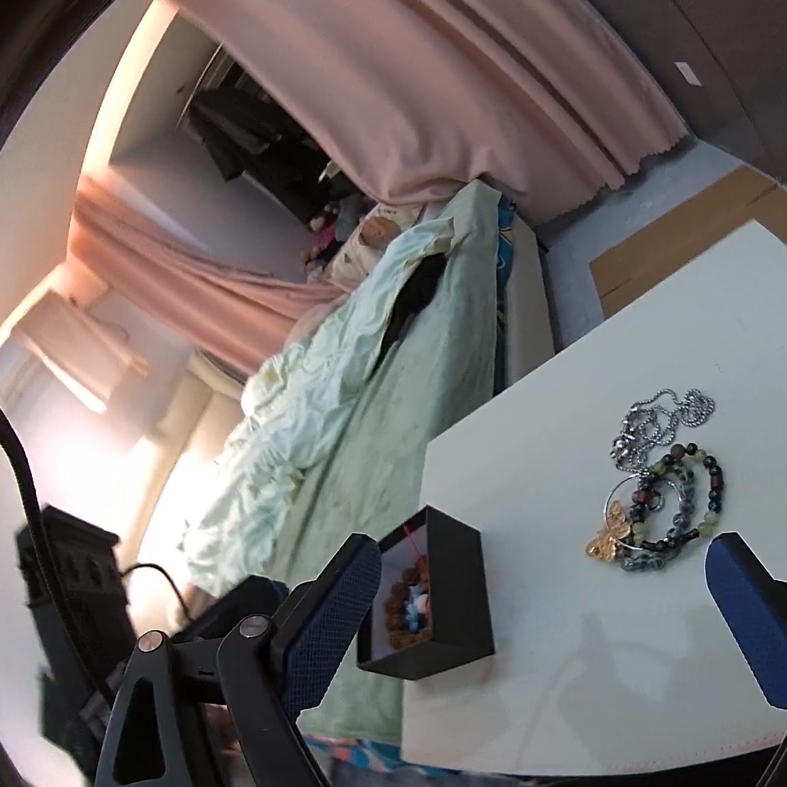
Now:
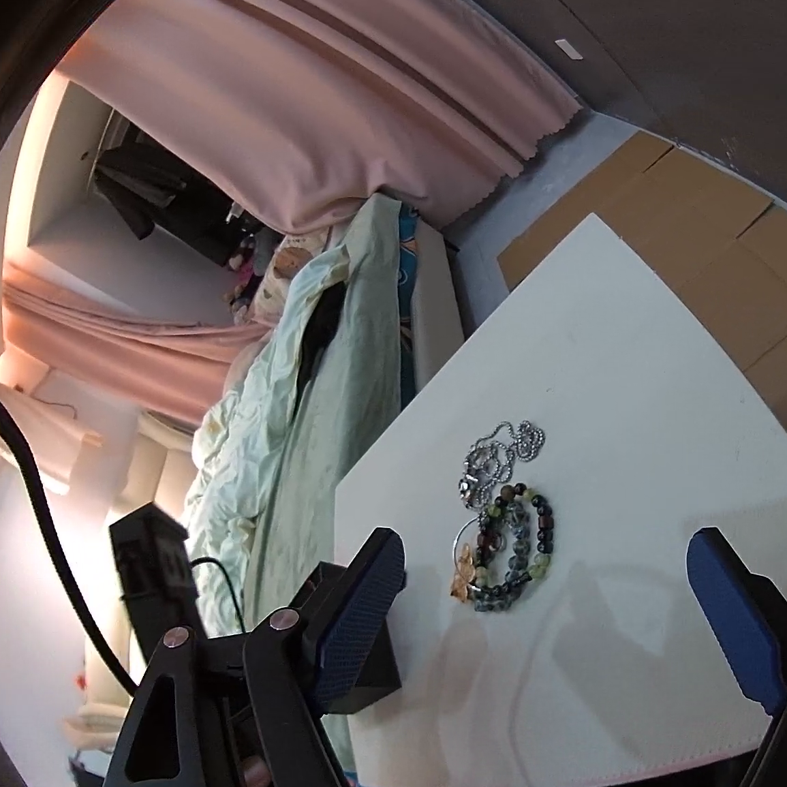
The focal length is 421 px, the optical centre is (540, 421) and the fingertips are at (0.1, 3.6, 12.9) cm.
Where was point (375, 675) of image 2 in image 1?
[461, 639]
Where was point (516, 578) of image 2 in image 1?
[681, 535]
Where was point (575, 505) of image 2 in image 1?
[743, 475]
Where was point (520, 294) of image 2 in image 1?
[677, 281]
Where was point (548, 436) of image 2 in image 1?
[718, 406]
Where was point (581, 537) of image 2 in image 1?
[748, 506]
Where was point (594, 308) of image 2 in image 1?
[762, 301]
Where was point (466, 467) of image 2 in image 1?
[624, 425]
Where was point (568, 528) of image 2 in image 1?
[736, 493]
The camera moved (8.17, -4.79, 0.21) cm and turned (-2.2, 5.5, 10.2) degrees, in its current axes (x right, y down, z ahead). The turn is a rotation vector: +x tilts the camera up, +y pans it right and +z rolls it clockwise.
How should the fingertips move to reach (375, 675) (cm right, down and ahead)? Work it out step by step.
In image 1: (461, 639)
Lens distortion: too large to triangulate
Depth ≈ 26.7 cm
Right of the camera ≈ -12.9 cm
Down from the camera ≈ 19.9 cm
Offset = (right, down, depth) − fingertips = (-12.9, 19.9, 26.7) − (0.1, 3.6, 12.9) = (-13.0, 16.3, 13.8) cm
Would the fingertips close on that exact spot? no
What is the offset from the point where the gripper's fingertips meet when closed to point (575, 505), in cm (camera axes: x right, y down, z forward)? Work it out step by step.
In image 1: (743, 475)
Lens distortion: too large to triangulate
Depth ≈ 23.2 cm
Right of the camera = (x − centre x) × depth ÷ focal length = (575 − 540) × 23.2 ÷ 421 = 1.9 cm
Down from the camera = (y − centre y) × depth ÷ focal length = (505 − 421) × 23.2 ÷ 421 = 4.6 cm
Offset = (right, down, depth) − fingertips = (1.9, 4.6, 23.2) − (0.1, 3.6, 12.9) = (1.8, 1.0, 10.3) cm
Would the fingertips close on that exact spot? no
